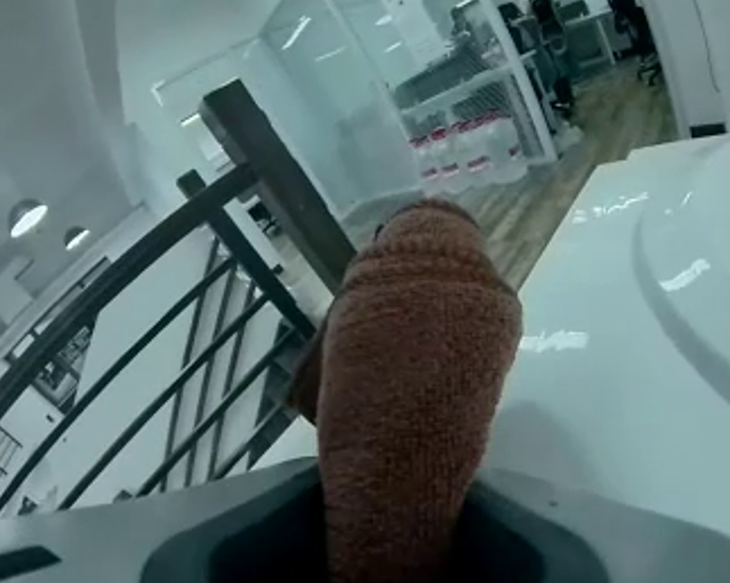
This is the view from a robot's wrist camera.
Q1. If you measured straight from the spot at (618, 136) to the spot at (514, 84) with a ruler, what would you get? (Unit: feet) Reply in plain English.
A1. 2.7 ft

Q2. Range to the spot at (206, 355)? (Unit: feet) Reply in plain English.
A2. Approximately 3.6 ft.

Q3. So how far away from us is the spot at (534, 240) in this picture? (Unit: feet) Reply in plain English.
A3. Close to 5.3 ft.

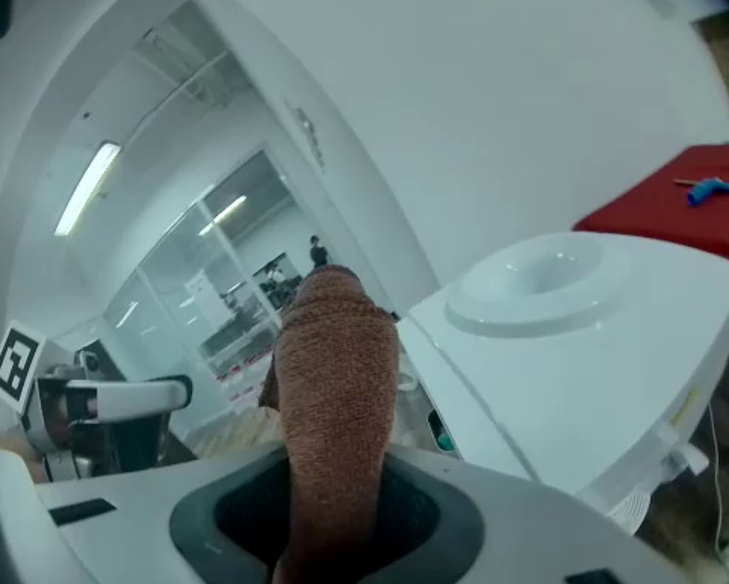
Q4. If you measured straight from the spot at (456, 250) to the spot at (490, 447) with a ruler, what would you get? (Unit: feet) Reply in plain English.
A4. 1.4 ft

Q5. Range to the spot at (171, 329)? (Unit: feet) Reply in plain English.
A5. Approximately 7.7 ft.

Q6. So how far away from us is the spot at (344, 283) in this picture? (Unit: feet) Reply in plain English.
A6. Close to 0.3 ft.

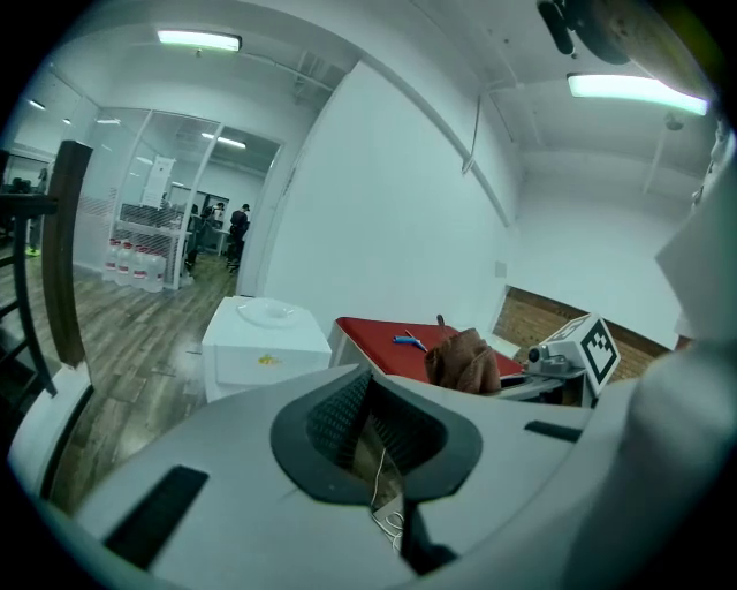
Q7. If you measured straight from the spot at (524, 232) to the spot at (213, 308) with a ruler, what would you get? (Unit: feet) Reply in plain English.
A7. 13.1 ft

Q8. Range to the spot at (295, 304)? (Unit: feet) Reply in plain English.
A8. Approximately 2.5 ft.

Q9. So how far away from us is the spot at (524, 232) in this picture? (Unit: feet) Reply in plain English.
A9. Close to 5.6 ft.

